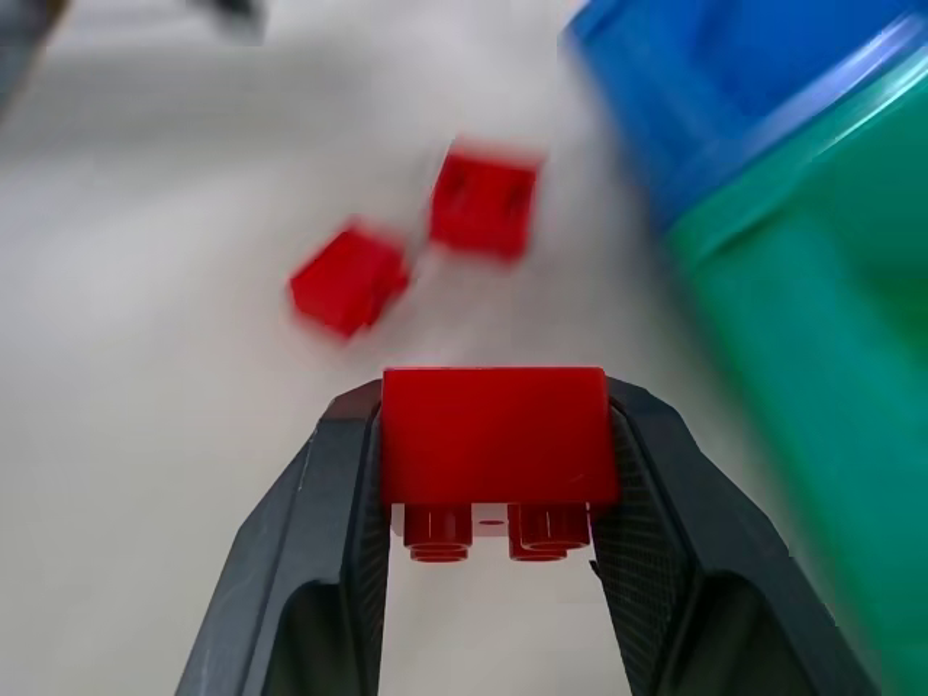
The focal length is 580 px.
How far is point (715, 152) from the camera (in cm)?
15.2
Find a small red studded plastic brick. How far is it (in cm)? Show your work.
Position in the image: (358, 274)
Edges: (312, 318), (393, 242)
Apparent size = sqrt((393 - 312)^2 + (318 - 242)^2) = 111 px
Real size ≈ 3.4 cm
Distance from the camera = focal length * real size / apparent size = 580 * 3.4 / 111 = 17.8 cm
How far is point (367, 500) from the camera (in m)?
0.067
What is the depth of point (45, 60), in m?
0.253
